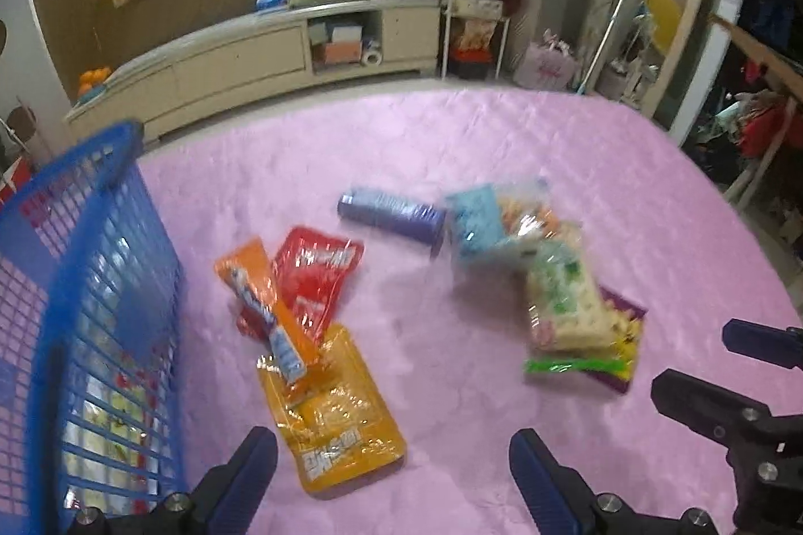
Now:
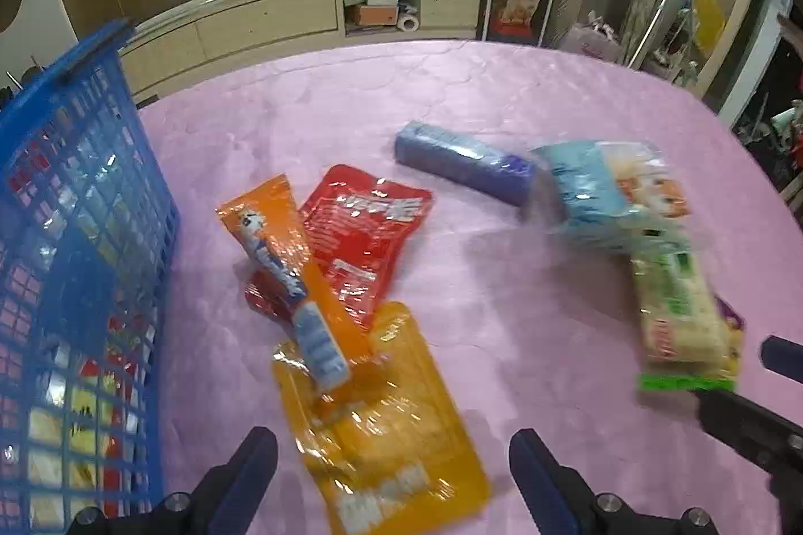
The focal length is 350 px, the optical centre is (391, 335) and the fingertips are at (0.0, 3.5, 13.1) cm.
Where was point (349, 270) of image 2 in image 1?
[307, 303]
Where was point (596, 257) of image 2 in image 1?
[495, 276]
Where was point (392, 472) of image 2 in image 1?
[337, 435]
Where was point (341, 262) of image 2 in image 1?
[301, 298]
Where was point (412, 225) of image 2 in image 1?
[349, 269]
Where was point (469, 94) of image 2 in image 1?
[403, 150]
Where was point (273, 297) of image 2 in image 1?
[256, 325]
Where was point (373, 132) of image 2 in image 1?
[324, 193]
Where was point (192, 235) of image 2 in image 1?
[194, 283]
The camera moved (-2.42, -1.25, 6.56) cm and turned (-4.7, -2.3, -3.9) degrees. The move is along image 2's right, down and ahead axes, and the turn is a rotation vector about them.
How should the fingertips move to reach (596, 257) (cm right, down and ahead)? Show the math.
Match in image 1: (495, 276)
Lens distortion: too large to triangulate
Depth ≈ 15.7 cm
Right of the camera ≈ 10.8 cm
Down from the camera ≈ -4.1 cm
Offset = (right, down, depth) - fingertips = (10.8, -4.1, 15.7) - (0.0, 3.5, 13.1) = (10.8, -7.6, 2.6) cm
Between the fingers? no
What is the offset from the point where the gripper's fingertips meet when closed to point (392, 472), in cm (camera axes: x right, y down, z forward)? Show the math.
Match in image 1: (337, 435)
Lens distortion: small
Corrected for the turn = (337, 435) rotated by (4.7, 2.3, 3.9) degrees = (347, 401)
Parallax in y = 401 - 472 = -71 px
Pixels from centre = 401 - 335 = 66 px
Depth = (focal length * move down - pixels from centre * move ahead) / parallax = (350 * (-1.25) - 66 * 6.56) / (-71) = (-437.5 - 432.96) / (-71) = -870.46 / (-71) = 12.3 cm
Right of the camera ≈ 0.0 cm
Down from the camera ≈ 5.1 cm
Offset = (right, down, depth) - fingertips = (0.0, 5.1, 12.3) - (0.0, 3.5, 13.1) = (0.0, 1.6, -0.8) cm
Between the fingers? maybe
